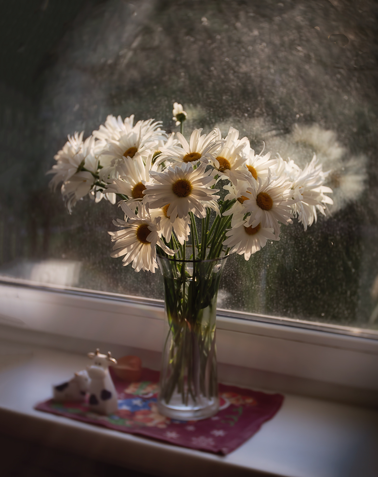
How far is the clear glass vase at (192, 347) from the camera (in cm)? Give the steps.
Endpoints: (192, 260), (190, 420)
Real span ≈ 25.0 cm
Span in the image = √((192 - 190)² + (420 - 260)²) = 160 px
Focal length ≈ 430 px
Depth = focal length × real span / span in the image = 430 × 25.0 / 160 = 67.2 cm
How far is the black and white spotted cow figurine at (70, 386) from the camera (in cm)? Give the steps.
Endpoints: (53, 386), (88, 386)
Real span ≈ 6.1 cm
Span in the image = 88 - 53 = 35 px
Depth = focal length × real span / span in the image = 430 × 6.1 / 35 = 74.9 cm
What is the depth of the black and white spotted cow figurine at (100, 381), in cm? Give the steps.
Endpoints: (98, 348), (99, 413)
Real span ≈ 10.7 cm
Span in the image = √((99 - 98)² + (413 - 348)²) = 65 px
Depth = focal length × real span / span in the image = 430 × 10.7 / 65 = 70.8 cm
